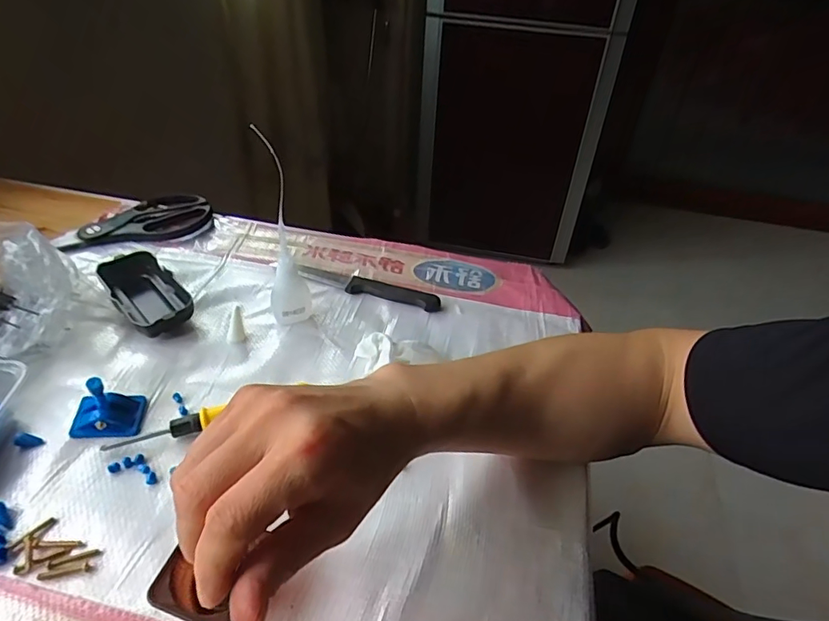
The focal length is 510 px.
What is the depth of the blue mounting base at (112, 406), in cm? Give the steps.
Endpoints: (78, 408), (147, 408)
Real span ~ 4.9 cm
Span in the image = 147 - 78 = 69 px
Depth = focal length * real span / span in the image = 510 * 4.9 / 69 = 36.2 cm
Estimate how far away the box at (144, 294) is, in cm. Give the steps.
Endpoints: (115, 258), (176, 328)
Real span ~ 8.6 cm
Span in the image = sqrt((176 - 115)**2 + (328 - 258)**2) = 93 px
Depth = focal length * real span / span in the image = 510 * 8.6 / 93 = 47.2 cm
